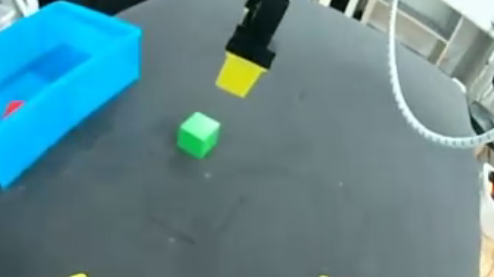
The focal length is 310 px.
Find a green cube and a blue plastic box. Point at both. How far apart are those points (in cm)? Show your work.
Green cube: pixel (199, 133), depth ≈ 30.3 cm
Blue plastic box: pixel (71, 108), depth ≈ 30.3 cm
Offset in the image plane ≈ 13.8 cm
Depth offset = 30.3 − 30.3 = 0.0 cm
Total distance = √(offset in the image plane² + depth offset²) = √(13.8² + 0.0²) = 13.8 cm
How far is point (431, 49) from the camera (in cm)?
209.0
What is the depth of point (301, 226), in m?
0.288
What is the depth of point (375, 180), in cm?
33.5
